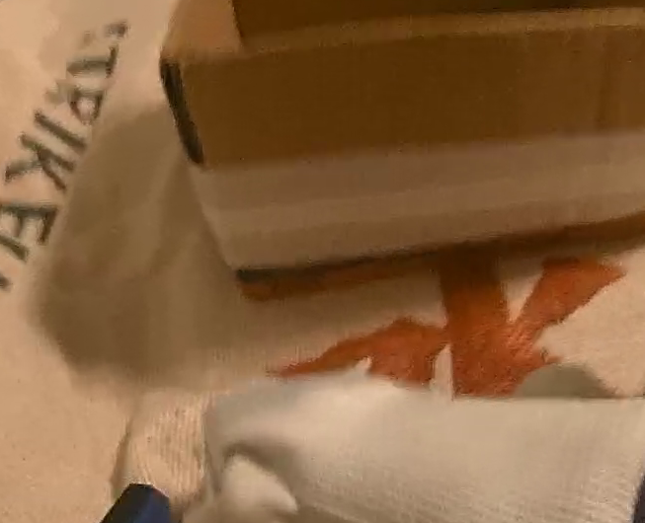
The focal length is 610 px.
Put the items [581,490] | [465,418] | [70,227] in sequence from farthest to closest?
[70,227] → [465,418] → [581,490]

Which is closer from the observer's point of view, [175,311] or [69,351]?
[69,351]

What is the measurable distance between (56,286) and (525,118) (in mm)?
216

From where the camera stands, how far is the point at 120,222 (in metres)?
0.31

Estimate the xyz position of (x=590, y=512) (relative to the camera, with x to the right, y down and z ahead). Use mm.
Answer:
(43, 40, 85)

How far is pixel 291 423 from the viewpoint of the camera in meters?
0.12

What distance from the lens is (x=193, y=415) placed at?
203 mm

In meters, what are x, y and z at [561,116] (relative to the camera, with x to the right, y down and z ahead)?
(0.078, -0.050, 0.188)

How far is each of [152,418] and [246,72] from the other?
0.12m

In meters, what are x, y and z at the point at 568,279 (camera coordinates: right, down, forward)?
(0.096, 0.006, 0.227)

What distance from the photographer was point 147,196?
1.036ft

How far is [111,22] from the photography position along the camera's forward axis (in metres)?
0.45

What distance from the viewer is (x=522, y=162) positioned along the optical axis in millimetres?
200

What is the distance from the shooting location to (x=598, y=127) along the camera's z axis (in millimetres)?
192

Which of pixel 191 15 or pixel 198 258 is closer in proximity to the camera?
pixel 191 15

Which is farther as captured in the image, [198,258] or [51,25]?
[51,25]

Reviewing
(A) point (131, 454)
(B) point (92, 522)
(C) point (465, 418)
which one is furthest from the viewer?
(A) point (131, 454)

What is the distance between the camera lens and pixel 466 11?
342 mm

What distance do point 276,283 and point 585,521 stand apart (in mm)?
168

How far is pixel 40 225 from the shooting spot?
314 millimetres

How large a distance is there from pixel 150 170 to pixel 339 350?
16.9 cm

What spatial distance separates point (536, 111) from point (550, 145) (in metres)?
0.02

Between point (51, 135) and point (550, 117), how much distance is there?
296 millimetres
